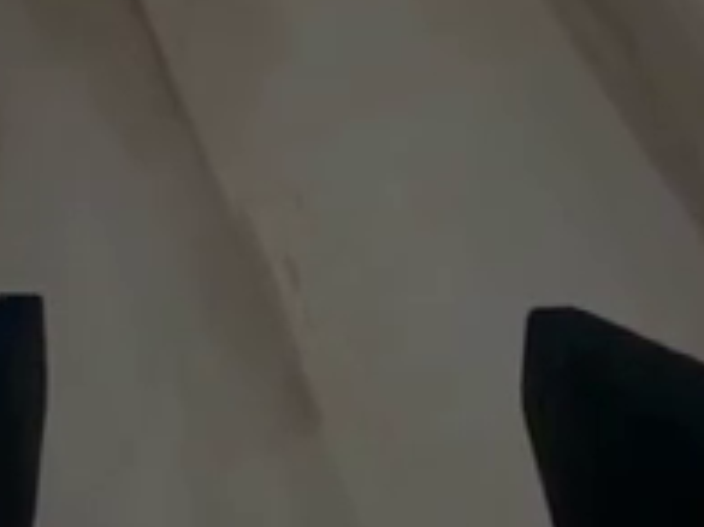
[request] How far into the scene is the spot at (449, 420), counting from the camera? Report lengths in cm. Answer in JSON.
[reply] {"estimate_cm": 31.6}
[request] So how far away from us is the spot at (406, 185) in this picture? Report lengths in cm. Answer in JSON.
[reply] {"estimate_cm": 34.6}
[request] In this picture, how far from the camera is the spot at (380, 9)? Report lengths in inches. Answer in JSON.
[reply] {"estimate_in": 14.7}
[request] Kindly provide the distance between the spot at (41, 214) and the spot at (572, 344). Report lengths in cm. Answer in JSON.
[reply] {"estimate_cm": 30.1}
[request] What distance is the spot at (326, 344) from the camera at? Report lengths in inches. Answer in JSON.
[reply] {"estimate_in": 13.1}
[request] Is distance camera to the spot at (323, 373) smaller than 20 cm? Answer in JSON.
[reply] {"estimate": false}
